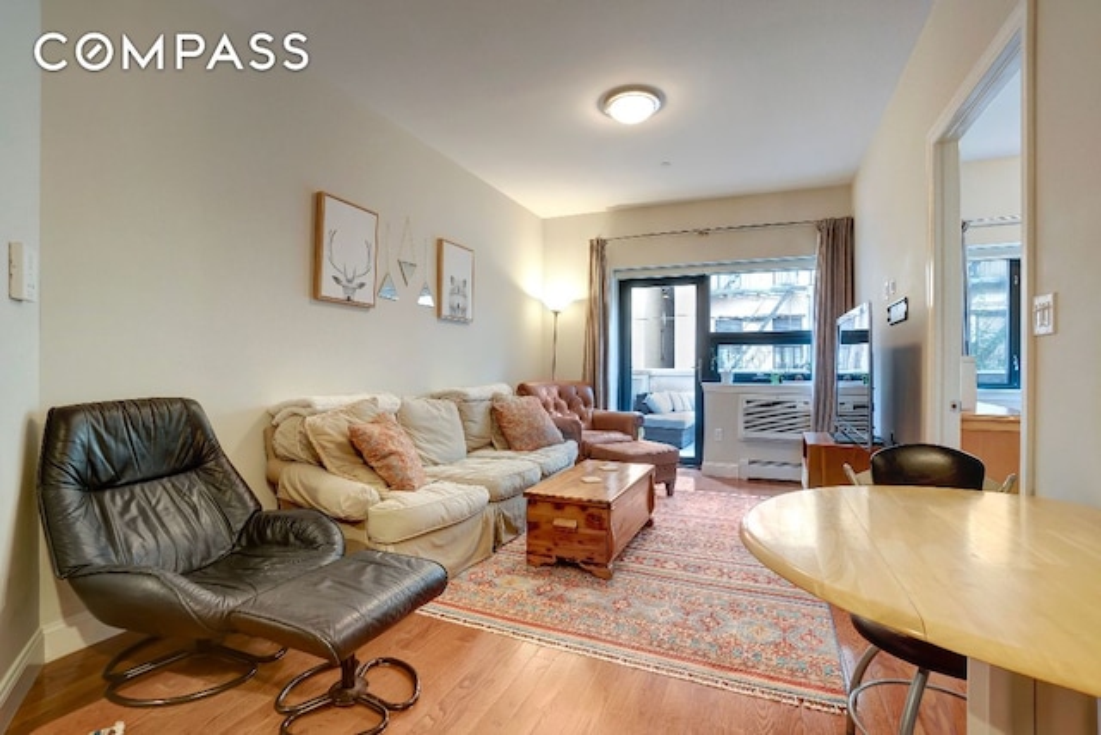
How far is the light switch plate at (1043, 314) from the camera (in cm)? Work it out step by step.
Endpoints: (1044, 294), (1044, 335)
Actual size ≈ 12.5 cm
Apparent size = 335 - 294 = 41 px
Focal length ≈ 520 px
Depth = focal length * actual size / apparent size = 520 * 12.5 / 41 = 158.5 cm
